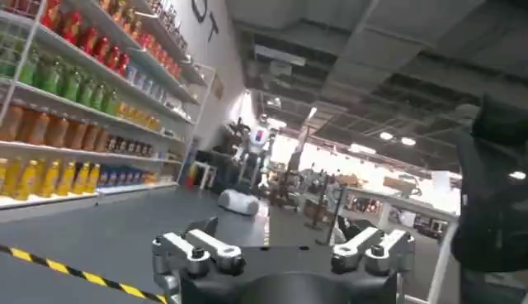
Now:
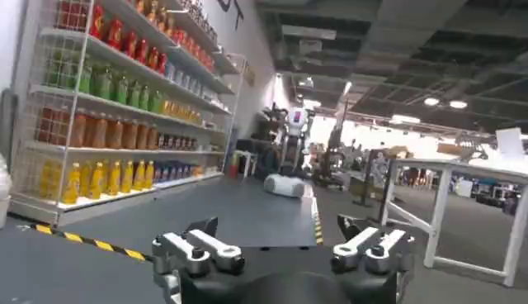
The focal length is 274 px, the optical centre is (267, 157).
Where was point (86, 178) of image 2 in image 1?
[14, 175]
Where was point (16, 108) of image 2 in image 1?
out of view
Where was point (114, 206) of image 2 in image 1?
[44, 210]
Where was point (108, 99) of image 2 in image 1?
[54, 93]
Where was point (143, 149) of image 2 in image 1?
[90, 151]
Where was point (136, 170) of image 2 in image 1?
[78, 172]
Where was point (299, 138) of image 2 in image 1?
[259, 156]
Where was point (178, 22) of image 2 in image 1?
[146, 26]
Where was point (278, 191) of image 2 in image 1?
[232, 207]
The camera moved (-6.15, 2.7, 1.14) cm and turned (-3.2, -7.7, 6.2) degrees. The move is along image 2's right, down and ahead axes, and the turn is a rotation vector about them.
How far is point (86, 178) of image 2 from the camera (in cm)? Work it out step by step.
In image 1: (14, 175)
Lens distortion: small
Without the rotation = (14, 175) rotated by (3.2, 7.7, -6.2) degrees = (78, 181)
Parallax in x = 78 - 86 = -8 px, too small to triangulate
Depth ≈ 173.4 cm
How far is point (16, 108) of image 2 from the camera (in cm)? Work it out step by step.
In image 1: out of view, so can't triangulate
Depth ≈ 141.8 cm
